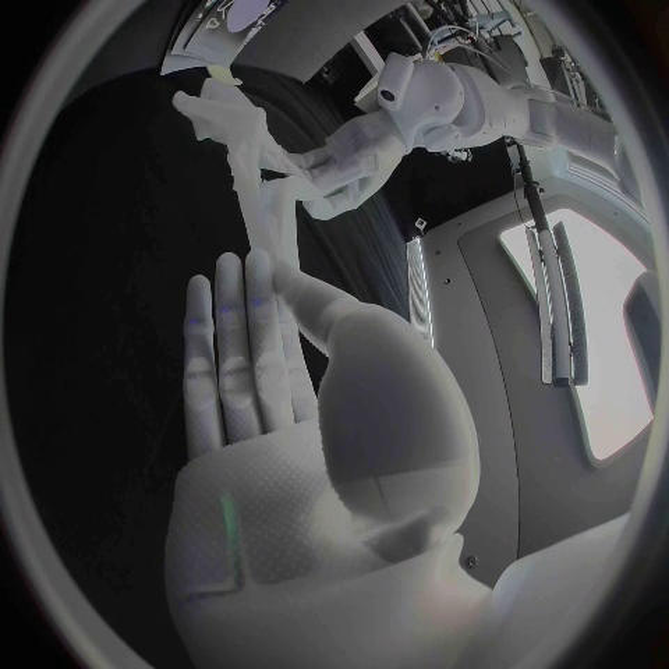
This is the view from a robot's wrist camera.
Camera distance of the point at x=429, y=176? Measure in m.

1.945 m.

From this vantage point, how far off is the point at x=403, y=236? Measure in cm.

258.6 cm.

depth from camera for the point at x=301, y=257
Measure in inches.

28.3 in.

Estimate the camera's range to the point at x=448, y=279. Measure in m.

1.786 m.

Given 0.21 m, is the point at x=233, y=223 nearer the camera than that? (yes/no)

No.

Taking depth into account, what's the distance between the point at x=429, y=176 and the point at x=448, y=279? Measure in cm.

119.8 cm.

